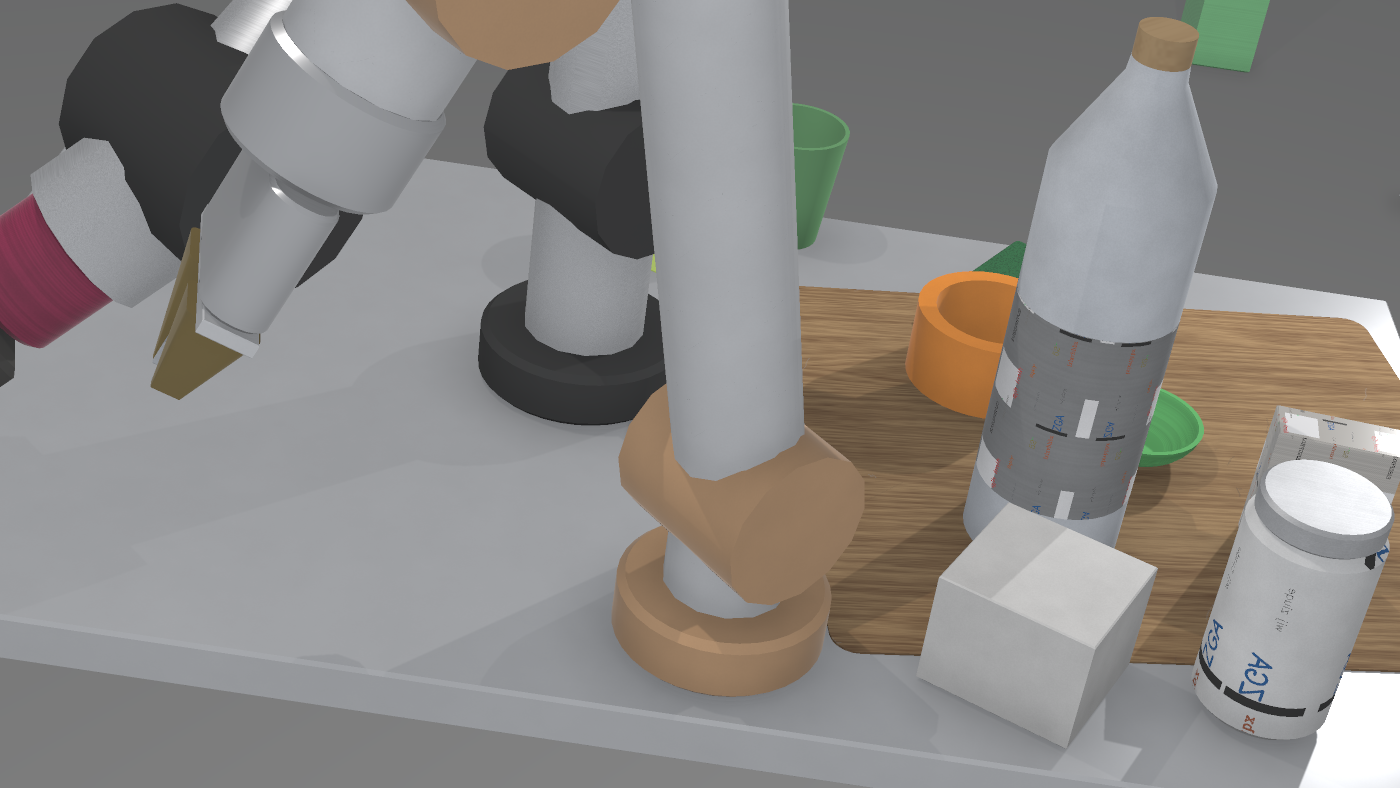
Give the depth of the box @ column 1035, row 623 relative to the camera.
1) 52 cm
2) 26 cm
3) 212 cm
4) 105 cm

4) 105 cm

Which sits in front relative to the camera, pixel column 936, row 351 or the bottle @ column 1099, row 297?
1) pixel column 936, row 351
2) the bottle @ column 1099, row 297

2) the bottle @ column 1099, row 297

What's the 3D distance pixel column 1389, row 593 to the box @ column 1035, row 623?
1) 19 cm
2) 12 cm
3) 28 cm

3) 28 cm

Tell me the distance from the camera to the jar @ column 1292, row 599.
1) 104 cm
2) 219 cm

1) 104 cm

